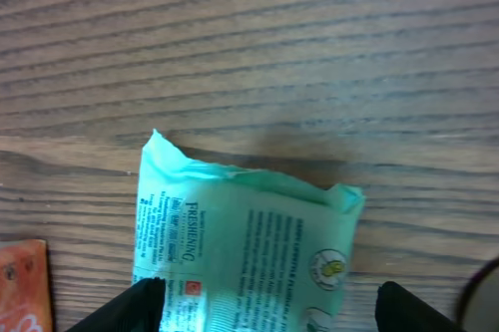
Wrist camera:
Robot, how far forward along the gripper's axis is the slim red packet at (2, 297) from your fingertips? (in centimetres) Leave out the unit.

1.1

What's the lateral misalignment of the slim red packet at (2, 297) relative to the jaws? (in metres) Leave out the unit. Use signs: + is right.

-0.092

